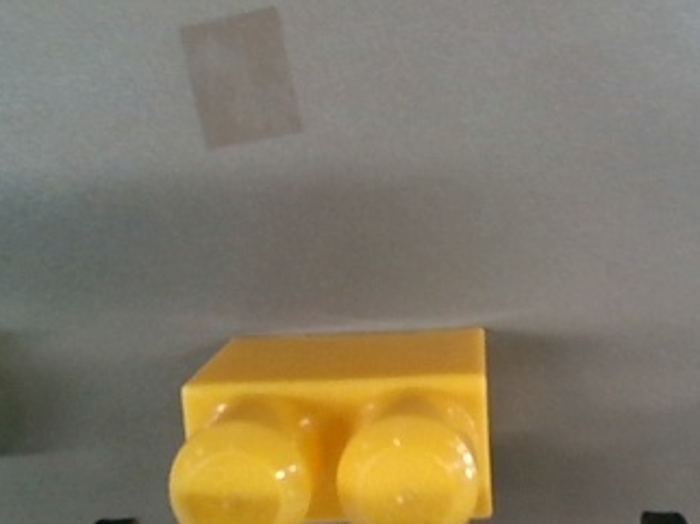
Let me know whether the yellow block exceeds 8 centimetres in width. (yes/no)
No.
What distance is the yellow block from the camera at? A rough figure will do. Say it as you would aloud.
Sixteen centimetres.
